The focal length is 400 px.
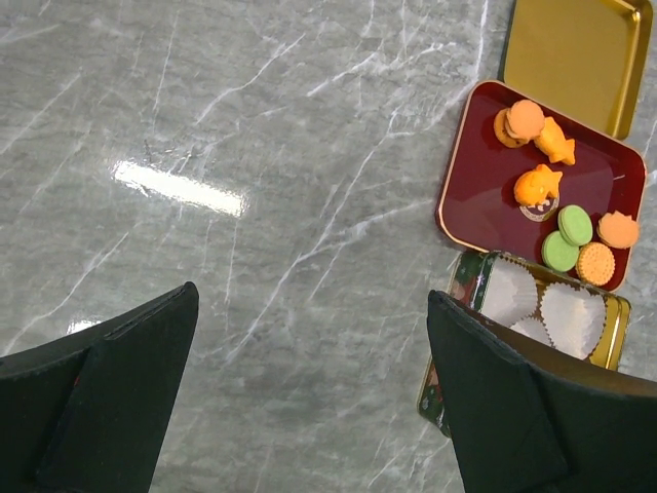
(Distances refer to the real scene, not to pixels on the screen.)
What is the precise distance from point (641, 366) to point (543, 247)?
20.3 centimetres

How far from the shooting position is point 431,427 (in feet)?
1.29

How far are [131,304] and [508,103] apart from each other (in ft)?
1.34

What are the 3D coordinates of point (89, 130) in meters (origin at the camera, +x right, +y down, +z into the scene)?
(-0.189, -0.094, 0.317)

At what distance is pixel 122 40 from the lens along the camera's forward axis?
32.4 centimetres

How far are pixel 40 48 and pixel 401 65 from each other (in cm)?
30.7

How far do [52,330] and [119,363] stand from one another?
0.892 ft

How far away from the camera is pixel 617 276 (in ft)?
1.43

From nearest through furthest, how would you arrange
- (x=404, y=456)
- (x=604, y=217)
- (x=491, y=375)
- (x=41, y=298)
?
(x=491, y=375) → (x=41, y=298) → (x=404, y=456) → (x=604, y=217)

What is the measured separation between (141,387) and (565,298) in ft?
1.39

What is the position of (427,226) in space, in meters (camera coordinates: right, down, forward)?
(0.099, -0.022, 0.395)

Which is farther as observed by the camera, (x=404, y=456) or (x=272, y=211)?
(x=404, y=456)

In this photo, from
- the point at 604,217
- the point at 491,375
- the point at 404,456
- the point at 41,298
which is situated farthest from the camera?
the point at 604,217

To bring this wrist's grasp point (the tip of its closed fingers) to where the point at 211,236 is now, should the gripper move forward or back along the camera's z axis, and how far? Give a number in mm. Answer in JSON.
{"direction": "forward", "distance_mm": 192}

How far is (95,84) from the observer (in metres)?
0.32

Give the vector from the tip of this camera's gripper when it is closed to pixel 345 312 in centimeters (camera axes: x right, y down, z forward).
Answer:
(2.3, 4.1, 22.2)

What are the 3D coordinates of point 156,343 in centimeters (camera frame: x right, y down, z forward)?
(-4.9, 2.7, 11.5)

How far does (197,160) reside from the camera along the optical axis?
0.34 meters

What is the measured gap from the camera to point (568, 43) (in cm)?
44.3

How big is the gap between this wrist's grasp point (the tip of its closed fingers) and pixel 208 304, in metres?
0.21

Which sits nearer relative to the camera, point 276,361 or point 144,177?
point 144,177

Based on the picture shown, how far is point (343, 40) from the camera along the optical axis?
1.229 ft

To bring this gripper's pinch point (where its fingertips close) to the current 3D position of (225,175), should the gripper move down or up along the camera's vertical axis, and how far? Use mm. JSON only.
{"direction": "up", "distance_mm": 81}

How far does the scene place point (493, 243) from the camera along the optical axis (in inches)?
16.22

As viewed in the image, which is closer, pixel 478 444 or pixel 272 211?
pixel 478 444

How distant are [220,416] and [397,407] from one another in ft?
0.54

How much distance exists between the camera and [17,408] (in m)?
0.06
